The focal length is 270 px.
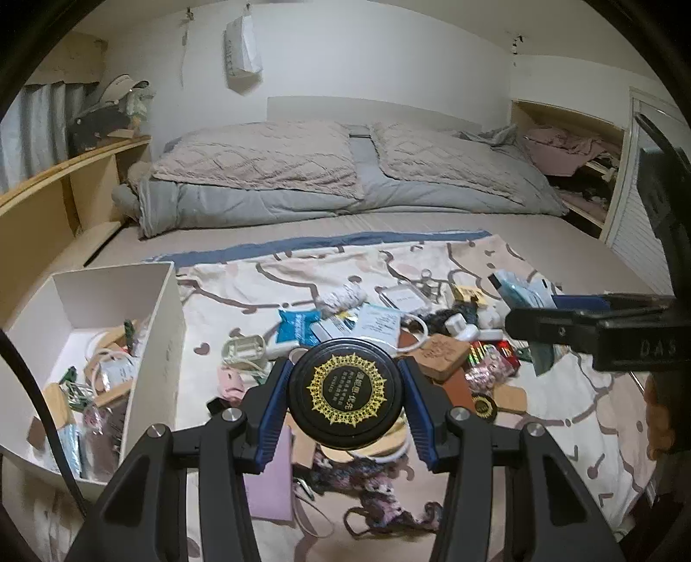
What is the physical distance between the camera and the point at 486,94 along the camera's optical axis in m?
1.02

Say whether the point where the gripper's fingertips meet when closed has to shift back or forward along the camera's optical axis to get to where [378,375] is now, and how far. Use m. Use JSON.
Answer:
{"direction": "back", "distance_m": 0.025}

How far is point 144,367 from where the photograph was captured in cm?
18.7

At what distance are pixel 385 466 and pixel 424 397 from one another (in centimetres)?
17.9

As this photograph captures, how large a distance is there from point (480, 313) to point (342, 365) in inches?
14.31

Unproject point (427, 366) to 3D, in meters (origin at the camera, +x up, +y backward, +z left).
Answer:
(-0.084, -0.304, -0.102)

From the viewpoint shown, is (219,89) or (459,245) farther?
(219,89)

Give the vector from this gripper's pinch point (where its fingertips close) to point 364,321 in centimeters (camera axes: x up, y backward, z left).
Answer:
(-0.1, -24.9, -3.1)

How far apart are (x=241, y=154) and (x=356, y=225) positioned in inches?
17.15

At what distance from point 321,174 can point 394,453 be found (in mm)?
779

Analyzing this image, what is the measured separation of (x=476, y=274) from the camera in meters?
0.54

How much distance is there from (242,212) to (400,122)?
2.936 ft

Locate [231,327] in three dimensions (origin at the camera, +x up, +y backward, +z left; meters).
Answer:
(-0.047, -0.390, 0.174)

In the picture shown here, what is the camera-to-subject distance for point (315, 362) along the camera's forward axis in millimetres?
110

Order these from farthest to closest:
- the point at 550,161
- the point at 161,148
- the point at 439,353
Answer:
the point at 550,161
the point at 161,148
the point at 439,353

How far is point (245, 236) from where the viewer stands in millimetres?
674

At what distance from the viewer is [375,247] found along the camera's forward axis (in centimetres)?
56.6

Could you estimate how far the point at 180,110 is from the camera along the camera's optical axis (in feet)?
2.56

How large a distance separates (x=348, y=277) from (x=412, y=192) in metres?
0.54

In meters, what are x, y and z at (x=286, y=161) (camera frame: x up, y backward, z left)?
(0.435, -0.760, 0.179)

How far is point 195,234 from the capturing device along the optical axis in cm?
67.0

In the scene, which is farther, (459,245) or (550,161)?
(550,161)

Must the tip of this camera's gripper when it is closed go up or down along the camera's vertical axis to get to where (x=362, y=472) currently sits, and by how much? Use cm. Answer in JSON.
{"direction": "down", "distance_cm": 12.1}

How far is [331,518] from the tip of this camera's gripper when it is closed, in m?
0.18

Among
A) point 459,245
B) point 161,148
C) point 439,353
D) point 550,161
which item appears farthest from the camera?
point 550,161

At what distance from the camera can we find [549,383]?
299mm

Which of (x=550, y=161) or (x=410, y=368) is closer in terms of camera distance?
(x=410, y=368)
